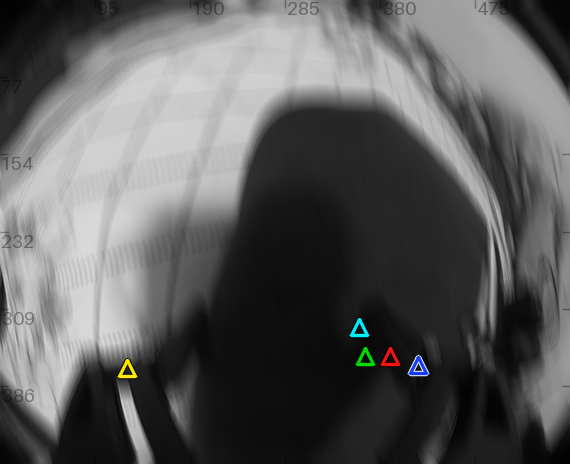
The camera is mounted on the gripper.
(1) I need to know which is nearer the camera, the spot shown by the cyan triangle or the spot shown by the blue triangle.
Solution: the spot shown by the blue triangle
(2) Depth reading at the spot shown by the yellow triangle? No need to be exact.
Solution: approximately 5 cm
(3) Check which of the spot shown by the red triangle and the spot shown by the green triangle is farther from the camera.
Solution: the spot shown by the green triangle
